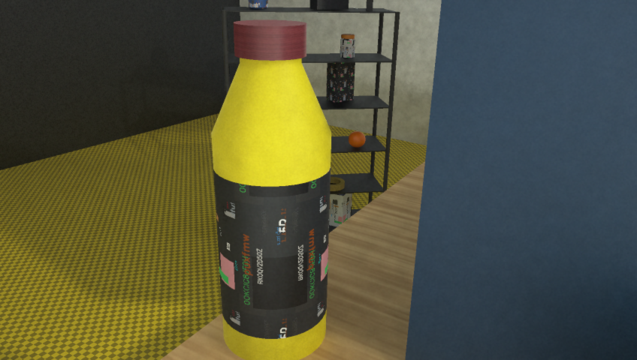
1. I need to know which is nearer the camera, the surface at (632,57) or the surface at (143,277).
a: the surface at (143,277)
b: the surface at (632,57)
b
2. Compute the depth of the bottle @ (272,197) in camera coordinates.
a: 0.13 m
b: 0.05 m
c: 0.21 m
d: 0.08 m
c
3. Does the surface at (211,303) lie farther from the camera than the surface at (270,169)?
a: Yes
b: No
a
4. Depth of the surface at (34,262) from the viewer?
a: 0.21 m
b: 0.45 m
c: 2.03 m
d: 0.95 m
c
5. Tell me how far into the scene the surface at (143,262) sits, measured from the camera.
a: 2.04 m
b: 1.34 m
a
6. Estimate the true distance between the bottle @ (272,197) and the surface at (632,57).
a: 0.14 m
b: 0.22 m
a
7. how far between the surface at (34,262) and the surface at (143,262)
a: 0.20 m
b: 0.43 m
b
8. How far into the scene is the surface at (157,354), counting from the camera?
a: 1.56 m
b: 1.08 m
a
